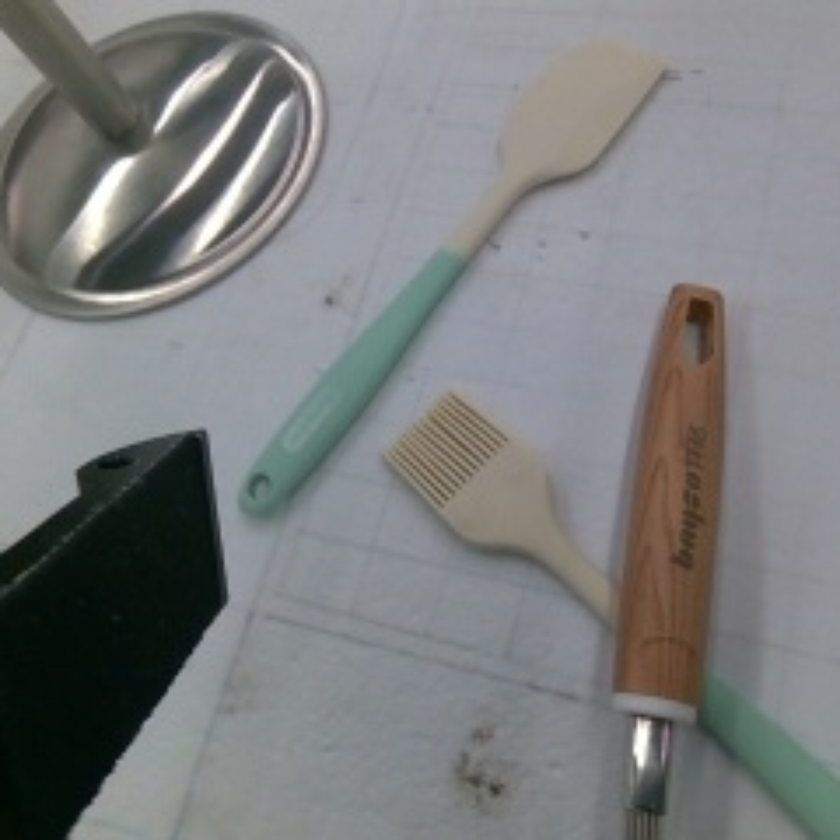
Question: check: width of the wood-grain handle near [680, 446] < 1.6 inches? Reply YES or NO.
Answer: YES.

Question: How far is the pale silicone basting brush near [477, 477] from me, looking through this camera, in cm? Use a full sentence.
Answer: The pale silicone basting brush near [477, 477] sits 22.1 centimeters from the camera.

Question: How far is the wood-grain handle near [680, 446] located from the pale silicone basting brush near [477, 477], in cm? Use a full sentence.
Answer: Measured point to point, the wood-grain handle near [680, 446] and the pale silicone basting brush near [477, 477] are 5.9 centimeters apart.

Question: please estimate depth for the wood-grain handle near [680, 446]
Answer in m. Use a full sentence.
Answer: Along the camera's viewing axis, the wood-grain handle near [680, 446] is 0.200 meters out.

